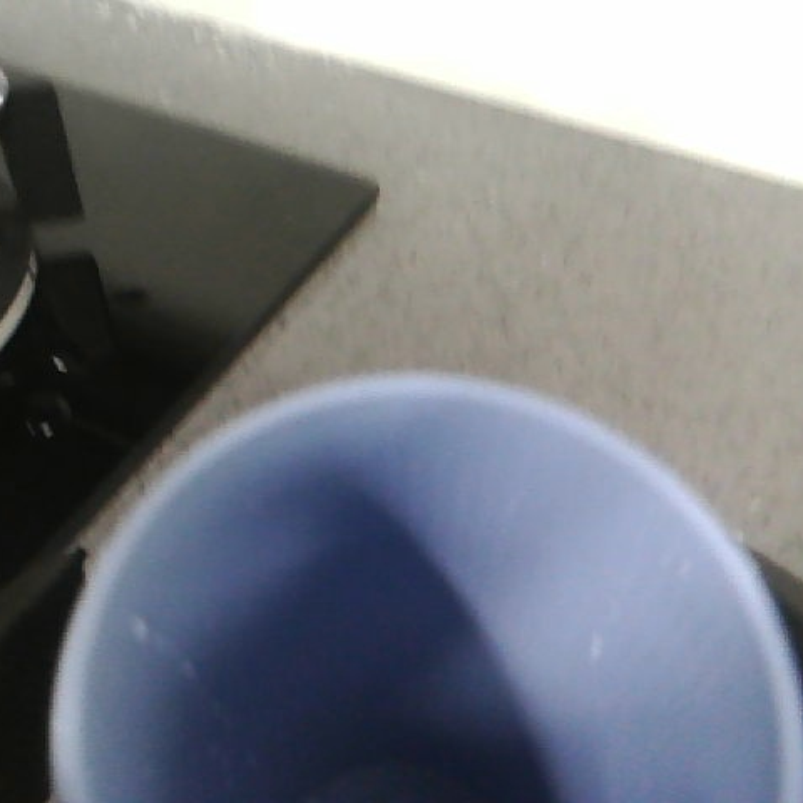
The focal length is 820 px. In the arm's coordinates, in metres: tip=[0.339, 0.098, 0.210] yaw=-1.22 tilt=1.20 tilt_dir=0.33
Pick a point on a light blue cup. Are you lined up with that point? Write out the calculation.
Light blue cup: at (435, 576)
Going straight down, the gripper lands at: (401, 606)
Error right in the picture: about 0.005 m
Error up in the picture: about 0.002 m
Picture right, in the arm's axes = (cos(yaw), sin(yaw)) = (cos(-1.22), sin(-1.22)) = (0.344, -0.939)
Picture up, in the arm's axes = (-sin(yaw), cos(yaw)) = (0.939, 0.344)
Move = error right * picture right + error up * picture up = 0.005 * (0.344, -0.939) + 0.002 * (0.939, 0.344) = (0.004, -0.004) m
Goal = tip + move = (0.339, 0.098) + (0.004, -0.004) = (0.343, 0.094) m
Length of the move = sqrt(0.004^2 + (-0.004)^2) = 0.006 m
Lined up (within 0.02 m)? 0.006 < 0.02, so yes
